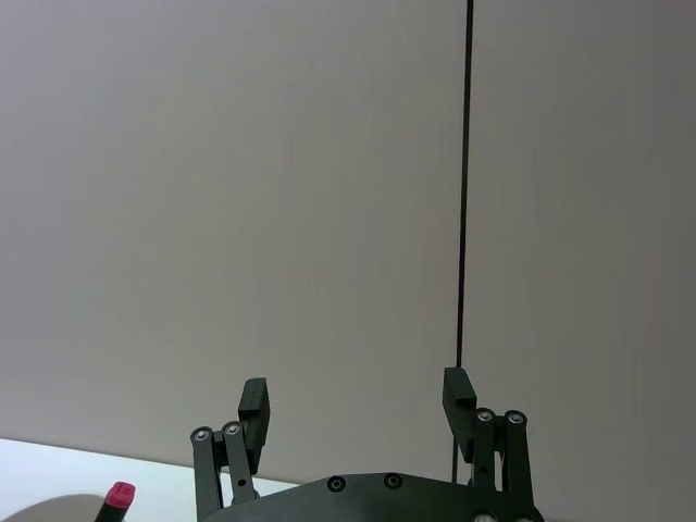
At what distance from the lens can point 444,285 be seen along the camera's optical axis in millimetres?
342

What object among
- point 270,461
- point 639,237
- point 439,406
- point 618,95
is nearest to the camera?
point 618,95

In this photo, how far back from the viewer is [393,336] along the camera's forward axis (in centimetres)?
36.5

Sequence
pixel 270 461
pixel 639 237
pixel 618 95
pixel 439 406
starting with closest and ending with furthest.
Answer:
pixel 618 95 < pixel 639 237 < pixel 439 406 < pixel 270 461

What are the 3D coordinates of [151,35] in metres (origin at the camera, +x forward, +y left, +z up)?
(0.335, 0.152, 0.178)

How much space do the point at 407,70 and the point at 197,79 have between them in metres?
0.165

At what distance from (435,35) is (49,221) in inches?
15.33

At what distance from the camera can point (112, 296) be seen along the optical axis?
16.67 inches

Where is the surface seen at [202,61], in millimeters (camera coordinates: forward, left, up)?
(332, 111, 156)

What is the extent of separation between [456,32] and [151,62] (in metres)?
0.237

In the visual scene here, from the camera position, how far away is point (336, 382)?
39.2 centimetres

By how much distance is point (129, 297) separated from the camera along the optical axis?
1.374 feet

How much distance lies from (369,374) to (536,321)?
0.147 meters

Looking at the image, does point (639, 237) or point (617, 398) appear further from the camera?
point (617, 398)

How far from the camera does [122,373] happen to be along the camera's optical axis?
1.480 ft

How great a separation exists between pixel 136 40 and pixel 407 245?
27.1 cm

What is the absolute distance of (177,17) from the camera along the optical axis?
1.068 ft

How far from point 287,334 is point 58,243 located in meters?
0.249

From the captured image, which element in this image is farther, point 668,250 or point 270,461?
point 270,461

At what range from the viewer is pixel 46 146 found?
15.36 inches

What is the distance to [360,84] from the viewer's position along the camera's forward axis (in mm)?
310

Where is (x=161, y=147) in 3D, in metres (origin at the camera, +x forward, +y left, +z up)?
(0.363, 0.156, 0.097)

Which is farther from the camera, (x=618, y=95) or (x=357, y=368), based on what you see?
(x=357, y=368)
